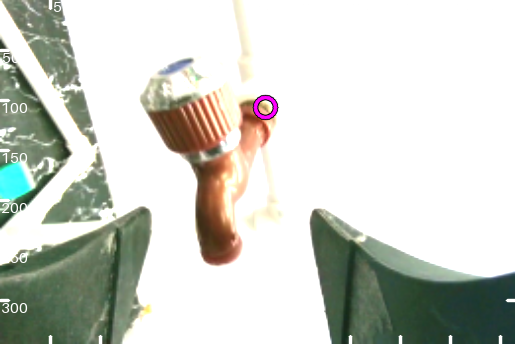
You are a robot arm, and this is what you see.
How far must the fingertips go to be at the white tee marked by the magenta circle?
75mm

